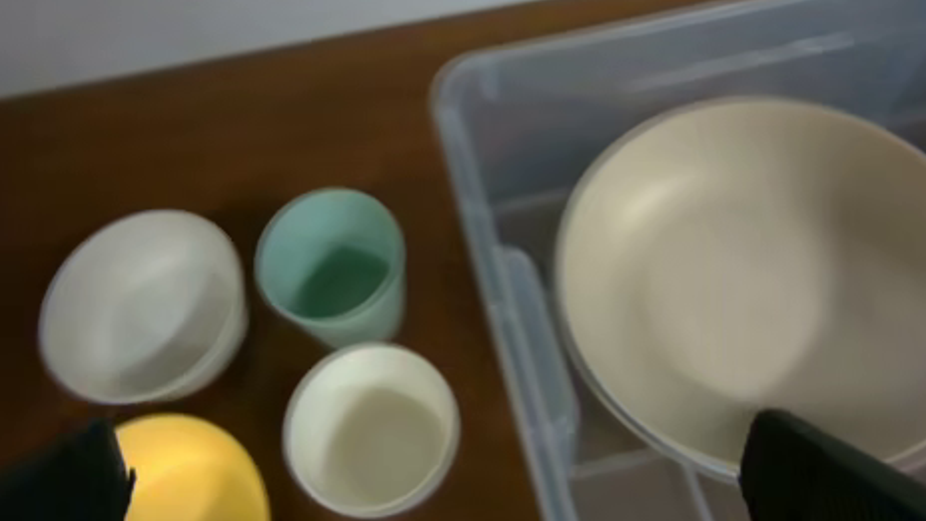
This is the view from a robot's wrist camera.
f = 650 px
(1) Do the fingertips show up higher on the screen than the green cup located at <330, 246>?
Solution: No.
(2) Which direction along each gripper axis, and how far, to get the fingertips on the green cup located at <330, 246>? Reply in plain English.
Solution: In the end effector's own frame, reaching the green cup located at <330, 246> takes a move of 6.4 cm to the left, 10.8 cm down and 26.0 cm forward.
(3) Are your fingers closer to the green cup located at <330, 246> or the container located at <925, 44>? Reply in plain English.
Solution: Measured against the green cup located at <330, 246> and the container located at <925, 44>, the gripper tips sit closer to the green cup.
